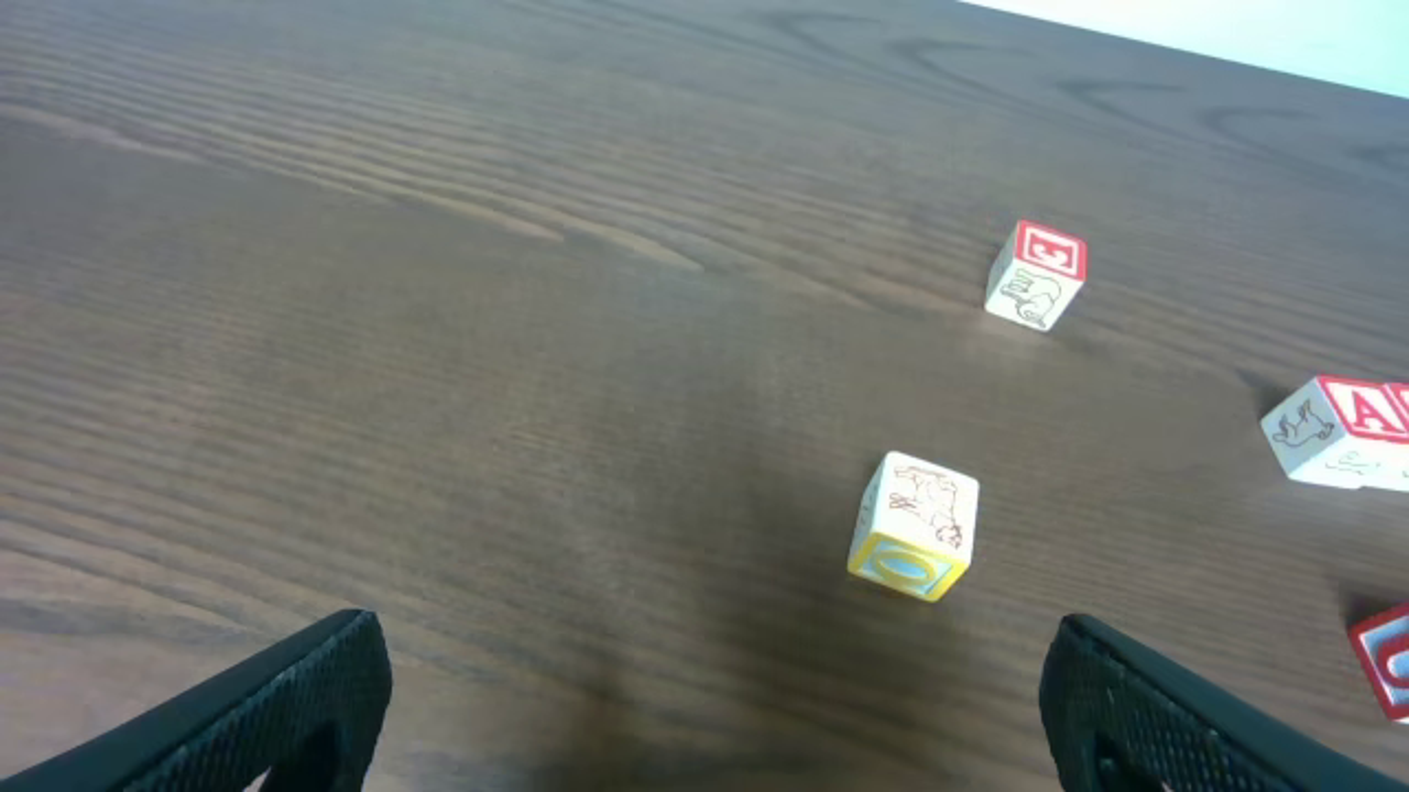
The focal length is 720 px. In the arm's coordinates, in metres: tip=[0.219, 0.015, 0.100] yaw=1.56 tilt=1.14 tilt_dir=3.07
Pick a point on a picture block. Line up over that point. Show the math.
Picture block: pixel (1337, 427)
Going straight down, the gripper lands: below the picture
Error right in the picture ≈ 0.247 m
Error up in the picture ≈ 0.124 m
Picture right, in the arm's axes = (cos(yaw), sin(yaw)) = (cos(1.56), sin(1.56)) = (0.011, 1.000)
Picture up, in the arm's axes = (-sin(yaw), cos(yaw)) = (-1.000, 0.011)
Move = error right × picture right + error up × picture up = 0.247 × (0.011, 1.000) + 0.124 × (-1.000, 0.011) = (-0.121, 0.248) m
Goal = tip + move = (0.219, 0.015) + (-0.121, 0.248) = (0.098, 0.263) m
Length of the move = √((-0.121)² + 0.248²) = 0.276 m
Already lined up (within 0.02 m)? 0.276 ≥ 0.02, so no
